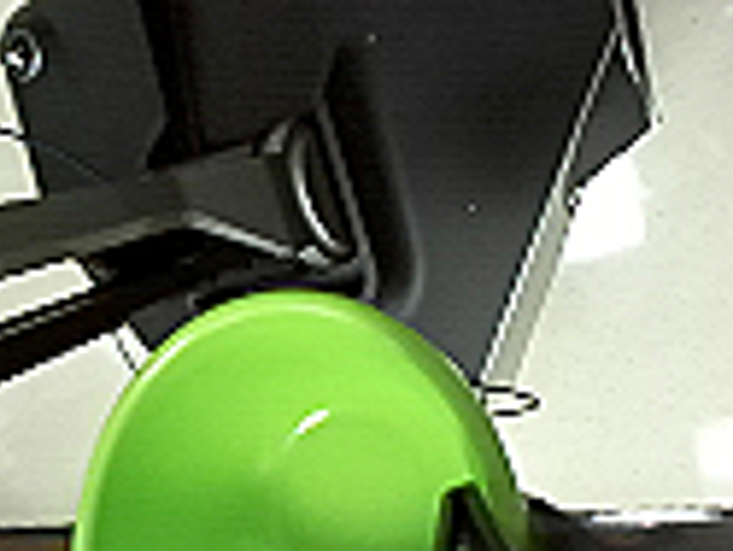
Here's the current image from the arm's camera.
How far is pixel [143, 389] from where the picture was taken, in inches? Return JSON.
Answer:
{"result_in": 7.1}
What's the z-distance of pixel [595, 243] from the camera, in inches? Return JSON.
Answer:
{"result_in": 27.3}
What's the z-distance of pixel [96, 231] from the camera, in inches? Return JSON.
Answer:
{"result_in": 11.4}
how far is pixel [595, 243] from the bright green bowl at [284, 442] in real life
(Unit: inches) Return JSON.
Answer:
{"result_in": 24.0}
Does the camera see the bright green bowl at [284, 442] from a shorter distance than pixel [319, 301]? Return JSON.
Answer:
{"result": false}
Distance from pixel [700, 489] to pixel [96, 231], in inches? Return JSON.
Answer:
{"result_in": 32.1}
